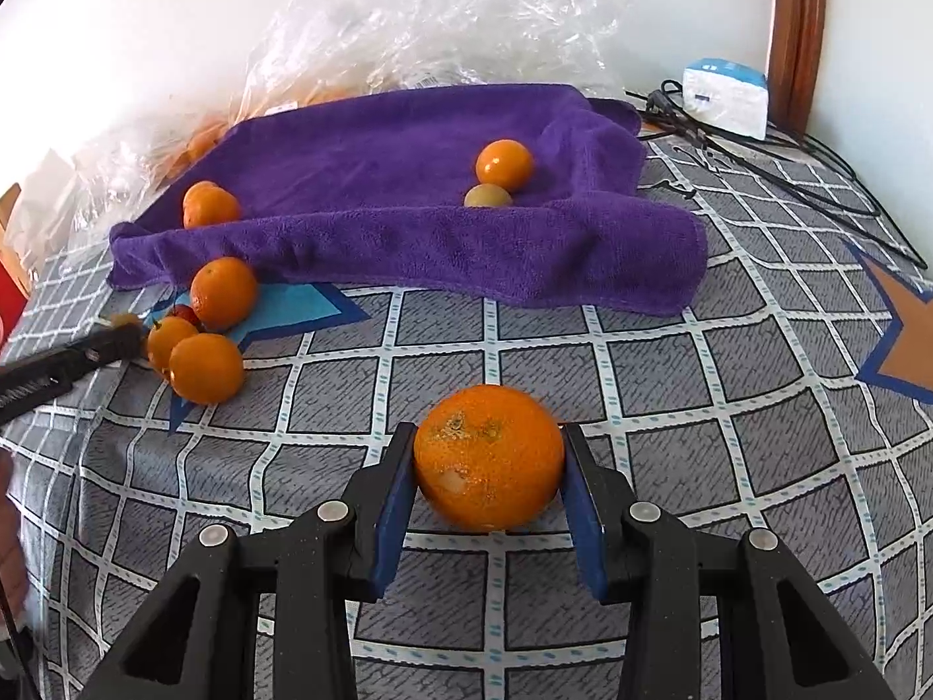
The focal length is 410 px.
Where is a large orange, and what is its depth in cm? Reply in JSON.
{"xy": [489, 452], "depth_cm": 9.4}
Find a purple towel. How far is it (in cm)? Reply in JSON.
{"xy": [350, 189], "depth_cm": 25.4}
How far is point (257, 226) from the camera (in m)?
0.179
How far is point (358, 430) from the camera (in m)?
0.143
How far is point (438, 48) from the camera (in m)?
0.347
